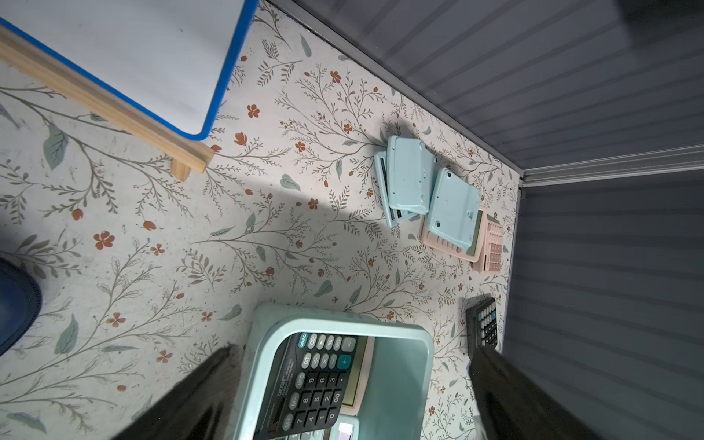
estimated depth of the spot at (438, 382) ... 52 centimetres.
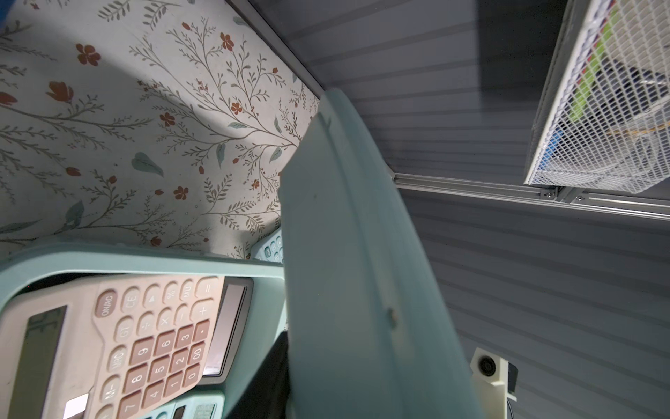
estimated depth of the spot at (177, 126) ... 28 centimetres.
